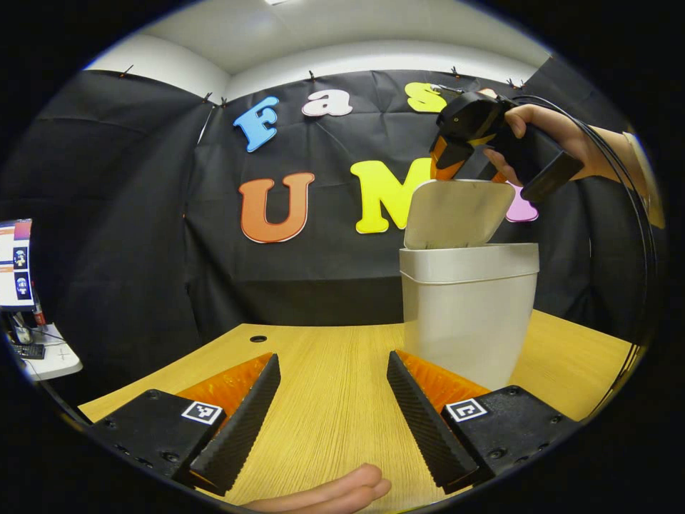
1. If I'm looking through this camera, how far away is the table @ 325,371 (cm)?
The table @ 325,371 sits 40.2 cm from the camera.
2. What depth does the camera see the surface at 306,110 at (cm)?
From the look of it, the surface at 306,110 is 78.4 cm from the camera.
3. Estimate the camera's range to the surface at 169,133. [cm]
The surface at 169,133 appears at a camera distance of 59.3 cm.
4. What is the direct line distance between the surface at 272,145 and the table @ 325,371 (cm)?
Measured in 3D, the distance from the surface at 272,145 to the table @ 325,371 is 89.8 cm.
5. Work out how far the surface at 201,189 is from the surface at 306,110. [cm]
Measured point to point, the surface at 201,189 and the surface at 306,110 are 58.1 cm apart.
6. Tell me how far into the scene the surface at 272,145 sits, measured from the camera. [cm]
Looking through the camera, the surface at 272,145 is about 79.1 cm away.
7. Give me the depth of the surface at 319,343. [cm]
The distance from the camera to the surface at 319,343 is 55.7 cm.
